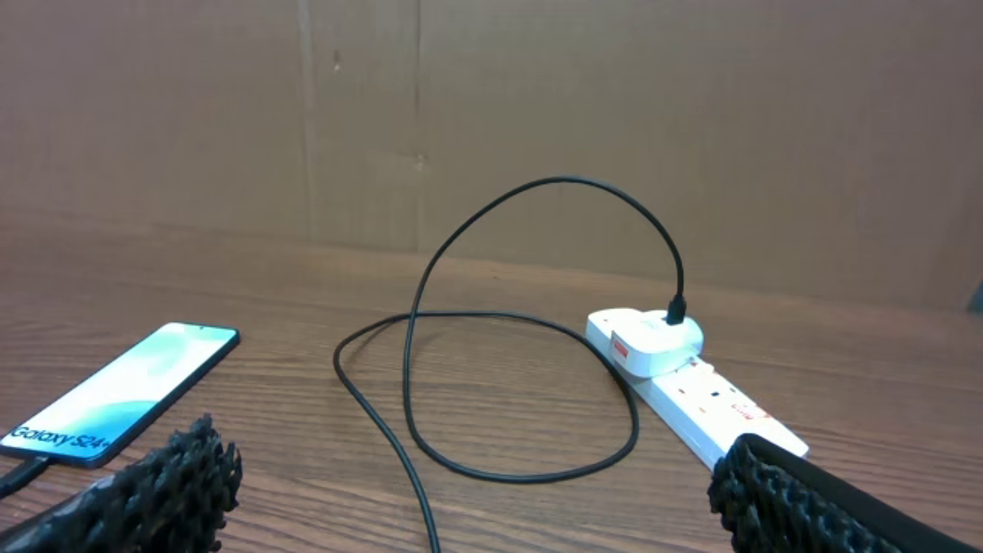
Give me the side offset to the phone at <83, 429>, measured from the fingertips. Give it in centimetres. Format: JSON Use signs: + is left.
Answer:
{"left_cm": 27.5}
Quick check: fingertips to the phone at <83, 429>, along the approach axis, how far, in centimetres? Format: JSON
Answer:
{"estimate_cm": 18.7}
